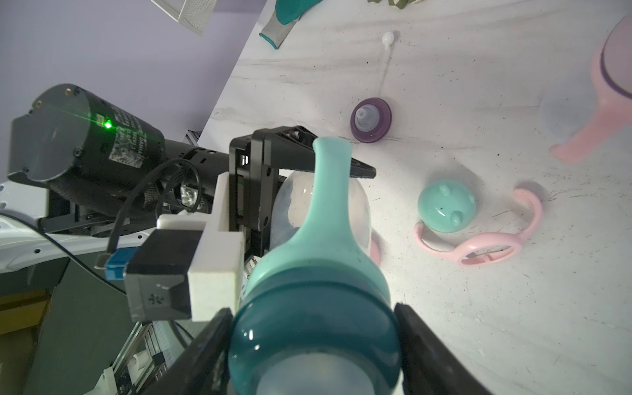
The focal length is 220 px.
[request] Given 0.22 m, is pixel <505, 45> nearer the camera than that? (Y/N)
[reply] N
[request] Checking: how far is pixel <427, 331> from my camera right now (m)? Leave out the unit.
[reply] 0.08
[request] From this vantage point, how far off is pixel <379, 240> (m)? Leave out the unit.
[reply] 0.35
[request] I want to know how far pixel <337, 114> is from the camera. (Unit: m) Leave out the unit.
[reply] 0.41
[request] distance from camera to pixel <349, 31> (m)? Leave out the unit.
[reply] 0.41
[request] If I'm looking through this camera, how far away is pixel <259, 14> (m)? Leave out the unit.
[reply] 0.56
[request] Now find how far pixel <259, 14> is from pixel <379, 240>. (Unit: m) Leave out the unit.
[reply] 0.58
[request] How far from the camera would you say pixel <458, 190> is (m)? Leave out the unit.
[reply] 0.27
